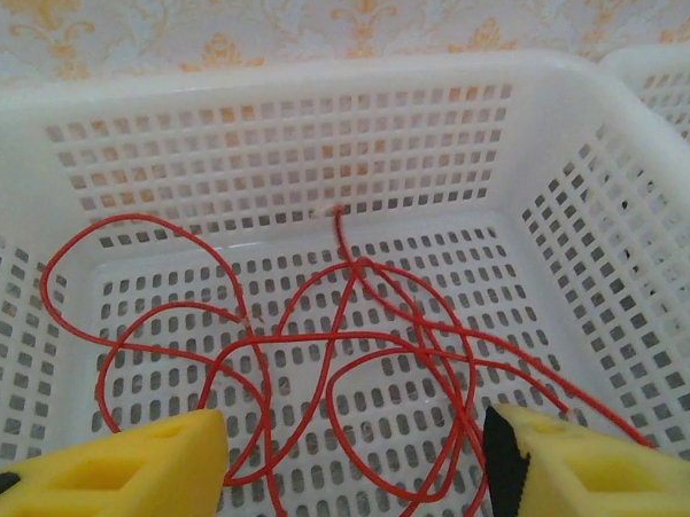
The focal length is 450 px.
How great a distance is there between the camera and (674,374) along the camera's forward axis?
0.21m

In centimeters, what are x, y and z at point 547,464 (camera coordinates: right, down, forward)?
(3.0, 3.0, 6.5)

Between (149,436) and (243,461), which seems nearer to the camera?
(149,436)

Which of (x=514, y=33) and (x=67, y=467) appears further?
(x=514, y=33)

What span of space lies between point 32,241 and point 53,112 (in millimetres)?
65

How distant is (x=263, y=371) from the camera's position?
23.8 centimetres

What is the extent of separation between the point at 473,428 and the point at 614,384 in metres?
0.08

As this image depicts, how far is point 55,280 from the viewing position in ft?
0.78

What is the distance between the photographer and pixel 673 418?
0.20m

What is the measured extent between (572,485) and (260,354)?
0.20m

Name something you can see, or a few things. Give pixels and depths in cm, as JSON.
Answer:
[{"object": "white basket", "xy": [330, 89], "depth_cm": 23.7}]

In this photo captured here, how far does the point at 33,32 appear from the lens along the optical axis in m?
0.20

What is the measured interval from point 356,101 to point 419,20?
2.05 inches

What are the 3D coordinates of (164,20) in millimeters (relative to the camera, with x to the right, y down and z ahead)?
(-82, -109, 205)

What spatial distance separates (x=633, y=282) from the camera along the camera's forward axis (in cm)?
22.5

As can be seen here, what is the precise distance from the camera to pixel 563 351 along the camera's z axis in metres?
0.26

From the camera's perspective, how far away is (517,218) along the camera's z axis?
0.30 meters

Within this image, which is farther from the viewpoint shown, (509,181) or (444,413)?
(509,181)
